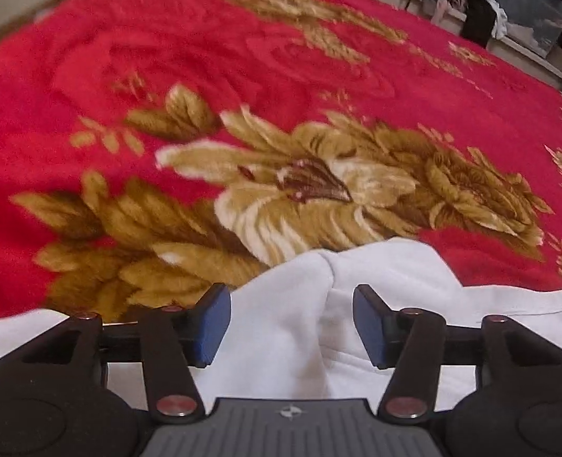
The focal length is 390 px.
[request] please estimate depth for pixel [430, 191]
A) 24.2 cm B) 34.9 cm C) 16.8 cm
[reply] B
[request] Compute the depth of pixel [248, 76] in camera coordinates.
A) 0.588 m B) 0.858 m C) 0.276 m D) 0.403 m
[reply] D
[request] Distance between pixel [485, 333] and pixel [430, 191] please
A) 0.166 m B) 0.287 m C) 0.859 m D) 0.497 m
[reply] B
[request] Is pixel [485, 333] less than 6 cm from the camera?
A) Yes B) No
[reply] B
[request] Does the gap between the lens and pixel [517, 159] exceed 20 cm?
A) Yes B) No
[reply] A
